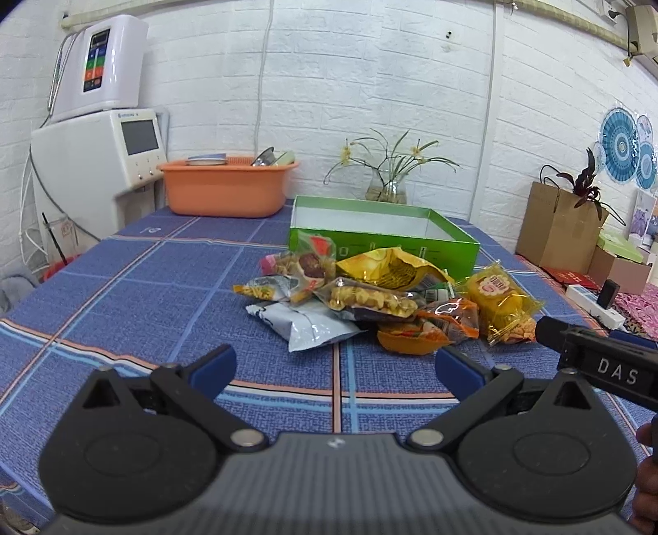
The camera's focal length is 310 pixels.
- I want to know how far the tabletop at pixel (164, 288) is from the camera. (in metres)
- approximately 0.347 m
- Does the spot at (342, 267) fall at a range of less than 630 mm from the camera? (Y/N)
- Y
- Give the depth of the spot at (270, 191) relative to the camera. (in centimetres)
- approximately 61.7 cm
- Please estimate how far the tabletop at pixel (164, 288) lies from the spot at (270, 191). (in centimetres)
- approximately 34.0 cm
